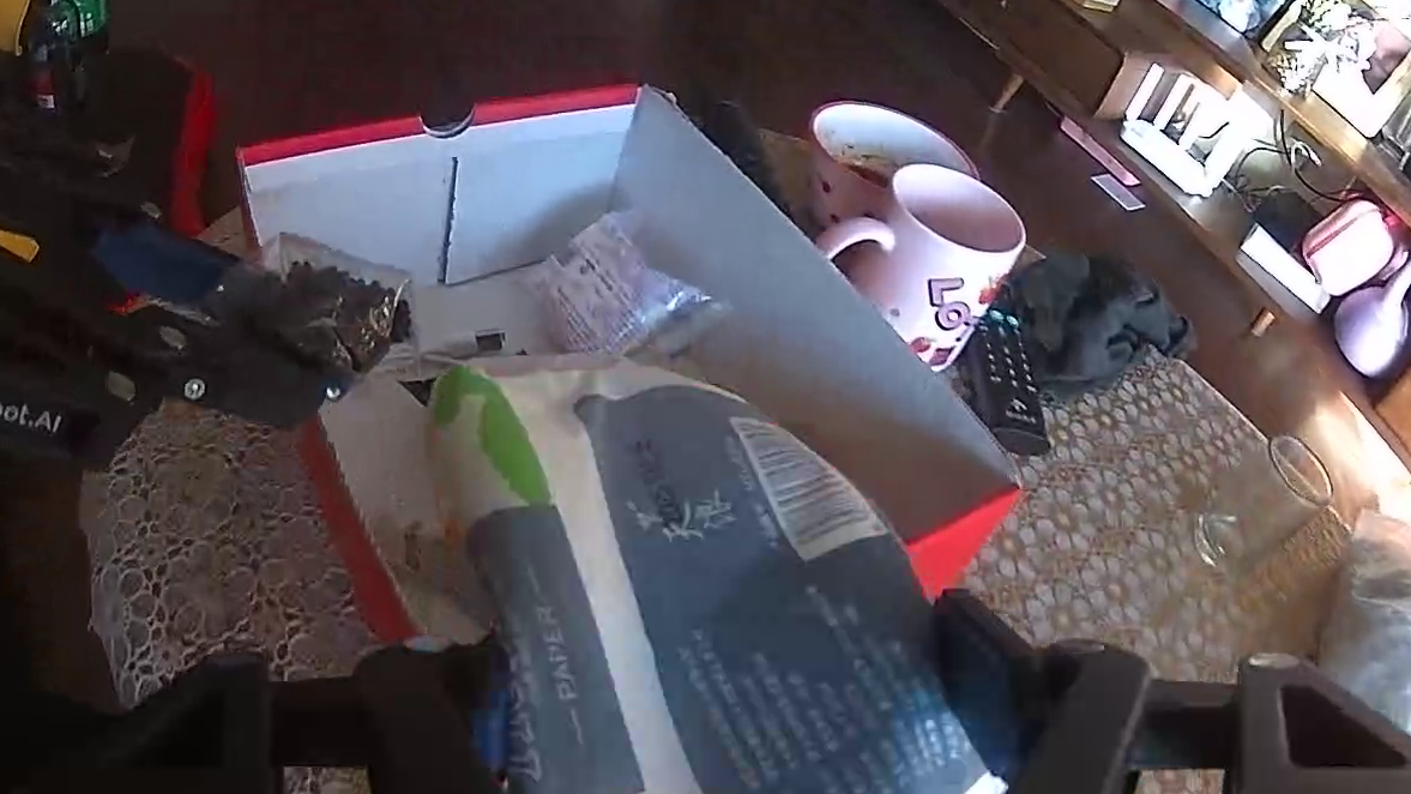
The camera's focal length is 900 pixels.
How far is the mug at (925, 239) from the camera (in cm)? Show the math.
Real span ~ 8.0 cm
Opposite edges: (888, 199), (988, 306)
Span in pixels = sqrt((988 - 888)**2 + (306 - 199)**2) = 146 px
Distance from the camera = focal length * real span / span in pixels = 900 * 8.0 / 146 = 49.3 cm
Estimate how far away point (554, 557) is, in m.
0.114
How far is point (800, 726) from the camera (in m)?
0.112
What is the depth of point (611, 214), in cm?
43.6
